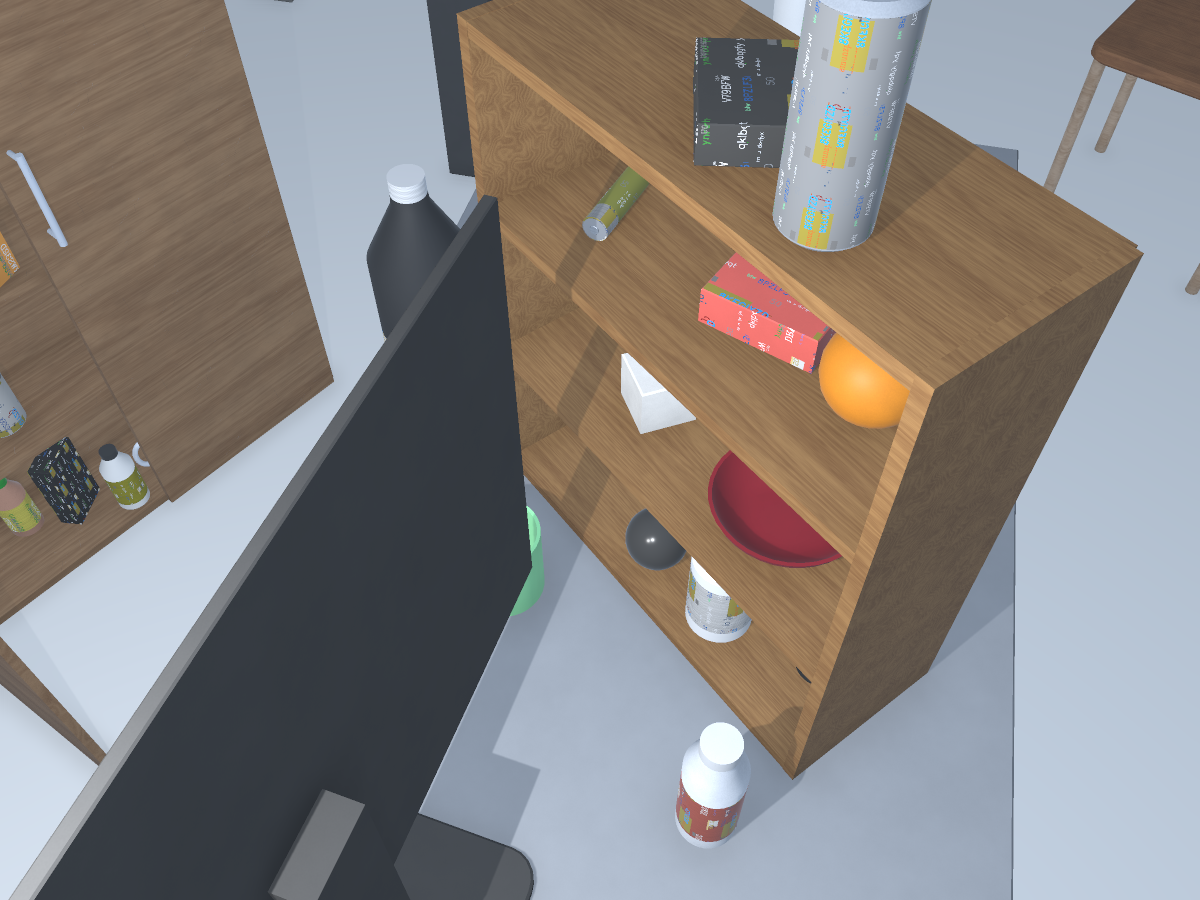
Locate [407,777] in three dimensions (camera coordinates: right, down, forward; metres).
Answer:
(-0.126, 0.214, 0.692)

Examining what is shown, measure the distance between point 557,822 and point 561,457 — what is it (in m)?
0.353

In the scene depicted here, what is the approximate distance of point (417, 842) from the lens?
0.803 m

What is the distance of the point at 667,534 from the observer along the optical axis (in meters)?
0.914

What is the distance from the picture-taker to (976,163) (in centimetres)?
59.0

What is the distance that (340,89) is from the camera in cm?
293.0

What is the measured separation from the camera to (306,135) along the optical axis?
9.171 feet

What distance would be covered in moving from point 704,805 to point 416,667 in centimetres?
23.9

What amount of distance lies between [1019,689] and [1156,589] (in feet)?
1.169

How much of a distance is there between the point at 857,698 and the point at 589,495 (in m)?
0.325

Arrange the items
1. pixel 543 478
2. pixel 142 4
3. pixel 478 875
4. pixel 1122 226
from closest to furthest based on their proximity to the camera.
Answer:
pixel 478 875, pixel 543 478, pixel 142 4, pixel 1122 226

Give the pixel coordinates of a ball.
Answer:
(652, 543)

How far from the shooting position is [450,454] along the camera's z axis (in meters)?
0.610

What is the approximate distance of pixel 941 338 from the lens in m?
0.504

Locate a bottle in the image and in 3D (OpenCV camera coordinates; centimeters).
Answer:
[712, 786], at (7.7, 23.1, 72.8)

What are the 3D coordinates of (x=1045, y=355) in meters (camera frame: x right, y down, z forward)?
(0.231, -0.049, 0.550)

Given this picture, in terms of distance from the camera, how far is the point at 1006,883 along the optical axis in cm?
79.3

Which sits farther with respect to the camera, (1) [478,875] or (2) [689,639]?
(2) [689,639]

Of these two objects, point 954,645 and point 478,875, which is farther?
point 954,645
